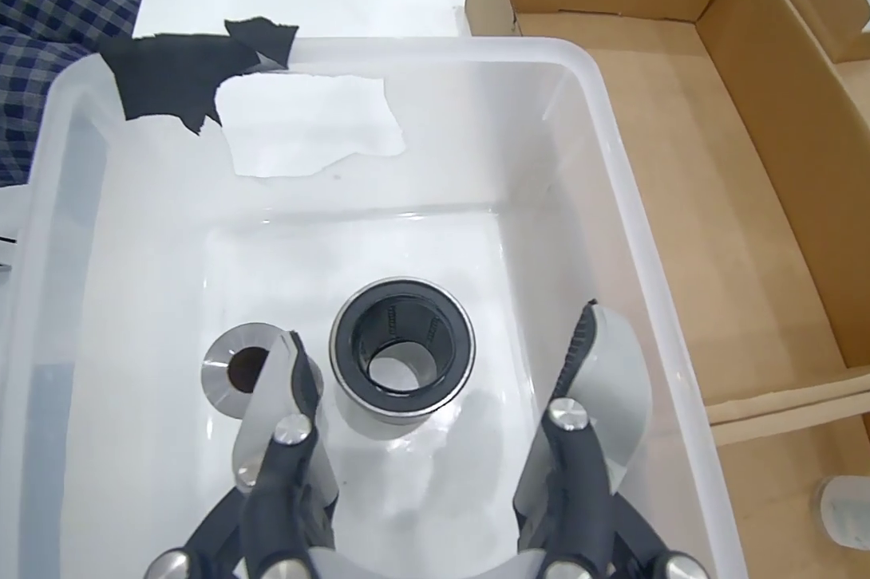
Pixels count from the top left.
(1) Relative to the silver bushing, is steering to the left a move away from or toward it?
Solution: toward
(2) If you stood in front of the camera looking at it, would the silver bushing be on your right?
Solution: yes
